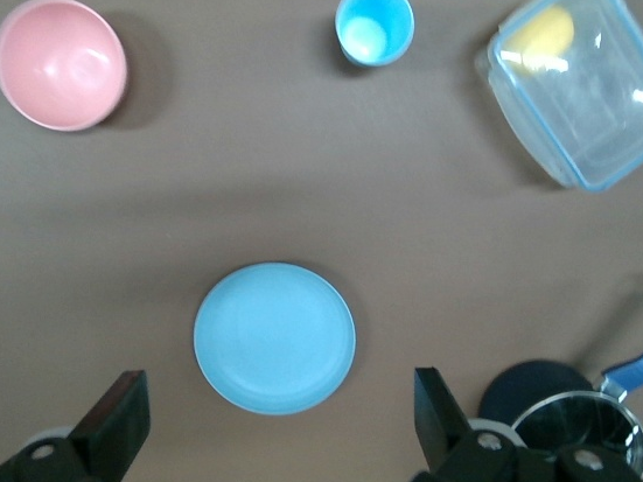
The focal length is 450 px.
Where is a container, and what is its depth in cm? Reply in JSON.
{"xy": [586, 78], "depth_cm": 50.3}
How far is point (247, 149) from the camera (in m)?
0.546
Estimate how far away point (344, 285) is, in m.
0.574
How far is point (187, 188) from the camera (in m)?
0.552
